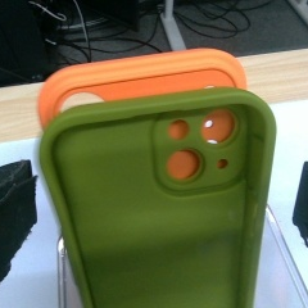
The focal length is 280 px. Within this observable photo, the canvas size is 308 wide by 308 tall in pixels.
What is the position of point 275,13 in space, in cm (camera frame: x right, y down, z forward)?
(66.0, -76.9, 154.9)

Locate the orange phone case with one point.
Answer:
(138, 73)

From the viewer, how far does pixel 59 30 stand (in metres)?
1.371

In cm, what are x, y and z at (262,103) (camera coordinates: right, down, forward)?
(3.4, -1.6, 8.9)

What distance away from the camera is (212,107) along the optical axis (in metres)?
0.095

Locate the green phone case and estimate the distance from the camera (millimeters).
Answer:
(157, 212), 109 millimeters

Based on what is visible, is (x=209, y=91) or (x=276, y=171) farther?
(x=276, y=171)

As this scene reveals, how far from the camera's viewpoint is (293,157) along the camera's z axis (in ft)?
0.780

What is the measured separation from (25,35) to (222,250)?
1170 millimetres

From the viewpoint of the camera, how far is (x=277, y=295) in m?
0.181

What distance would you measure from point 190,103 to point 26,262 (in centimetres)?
17.7

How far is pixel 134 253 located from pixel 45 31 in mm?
1367

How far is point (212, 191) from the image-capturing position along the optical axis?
0.110 m

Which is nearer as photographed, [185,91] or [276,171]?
[185,91]

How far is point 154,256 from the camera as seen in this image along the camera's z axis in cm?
11.8

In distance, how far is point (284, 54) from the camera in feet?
1.128

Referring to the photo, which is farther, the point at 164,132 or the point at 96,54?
the point at 96,54

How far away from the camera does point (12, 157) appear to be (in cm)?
24.0

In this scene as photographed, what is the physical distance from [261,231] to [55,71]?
4.461ft
